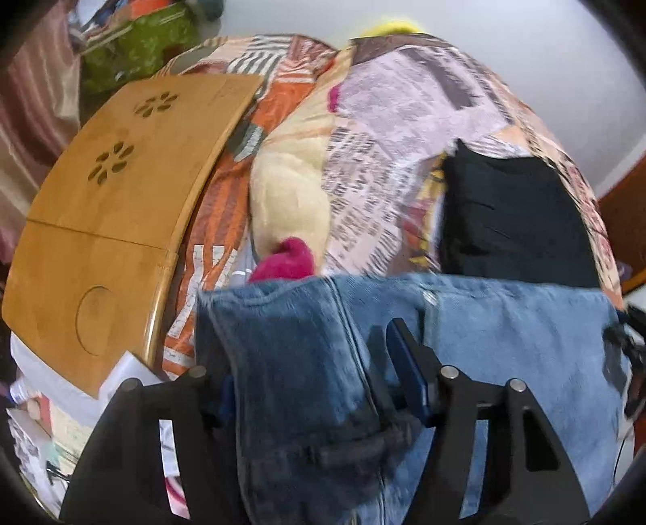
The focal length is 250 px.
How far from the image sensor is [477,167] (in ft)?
0.72

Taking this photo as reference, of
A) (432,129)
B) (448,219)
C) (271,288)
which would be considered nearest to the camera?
(271,288)

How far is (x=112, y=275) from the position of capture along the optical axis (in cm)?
17.6

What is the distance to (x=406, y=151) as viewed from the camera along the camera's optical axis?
0.827ft

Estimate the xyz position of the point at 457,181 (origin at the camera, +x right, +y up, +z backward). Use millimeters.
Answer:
(137, 81, -222)

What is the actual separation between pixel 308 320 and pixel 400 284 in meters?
0.06

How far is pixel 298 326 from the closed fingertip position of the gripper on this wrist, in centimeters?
2.0

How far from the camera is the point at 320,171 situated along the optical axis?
0.820ft

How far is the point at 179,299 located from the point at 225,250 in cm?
7.2

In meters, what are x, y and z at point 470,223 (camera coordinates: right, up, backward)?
(0.138, 0.035, -0.203)

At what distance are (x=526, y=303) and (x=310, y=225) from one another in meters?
0.18

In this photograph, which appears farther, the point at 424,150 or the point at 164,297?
the point at 424,150

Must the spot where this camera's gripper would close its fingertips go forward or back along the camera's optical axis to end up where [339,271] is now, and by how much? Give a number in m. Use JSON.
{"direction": "forward", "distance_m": 0.027}

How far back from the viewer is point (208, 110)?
28.1cm

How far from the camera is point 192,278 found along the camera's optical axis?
0.777 ft

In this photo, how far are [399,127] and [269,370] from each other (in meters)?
0.29

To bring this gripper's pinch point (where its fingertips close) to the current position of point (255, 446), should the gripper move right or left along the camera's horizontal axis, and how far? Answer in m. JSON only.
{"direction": "left", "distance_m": 0.028}

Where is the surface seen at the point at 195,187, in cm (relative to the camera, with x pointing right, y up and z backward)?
(-13.8, 7.7, -23.0)

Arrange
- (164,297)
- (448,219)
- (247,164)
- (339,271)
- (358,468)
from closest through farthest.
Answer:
1. (358,468)
2. (339,271)
3. (164,297)
4. (448,219)
5. (247,164)

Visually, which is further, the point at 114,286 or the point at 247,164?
the point at 247,164

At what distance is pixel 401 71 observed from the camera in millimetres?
299

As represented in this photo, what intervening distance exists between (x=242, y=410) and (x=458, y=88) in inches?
18.91

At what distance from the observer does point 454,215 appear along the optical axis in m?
0.22

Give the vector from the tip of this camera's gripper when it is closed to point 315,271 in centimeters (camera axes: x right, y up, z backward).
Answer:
(-0.6, 2.8, -2.4)

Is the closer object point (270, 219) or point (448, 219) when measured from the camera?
point (270, 219)

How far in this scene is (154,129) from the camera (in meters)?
0.25

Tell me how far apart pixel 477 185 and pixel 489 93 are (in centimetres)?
28.3
